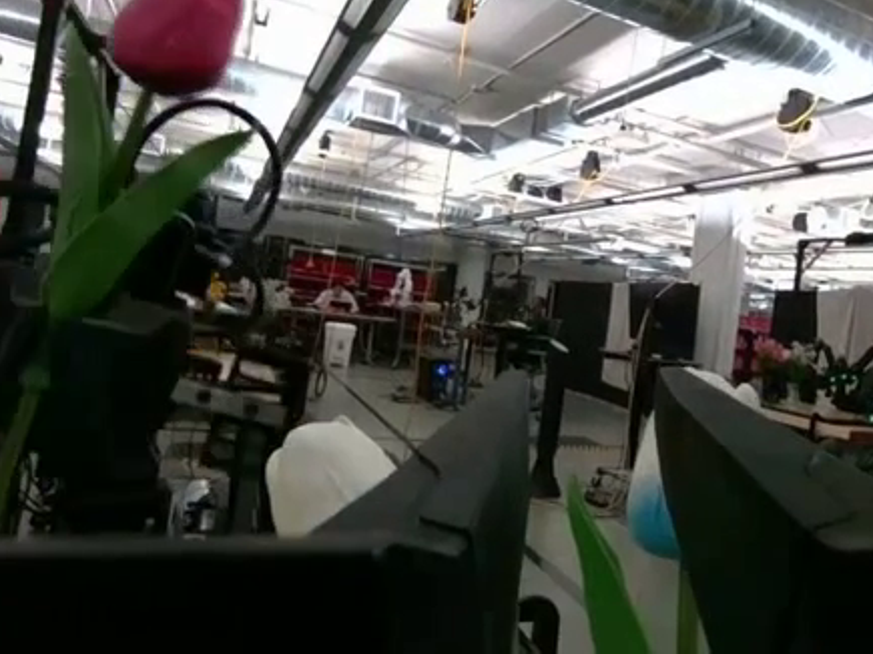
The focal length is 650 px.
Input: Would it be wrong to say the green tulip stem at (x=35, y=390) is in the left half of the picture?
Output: no
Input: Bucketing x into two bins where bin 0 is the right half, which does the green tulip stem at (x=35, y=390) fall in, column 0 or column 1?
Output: column 1
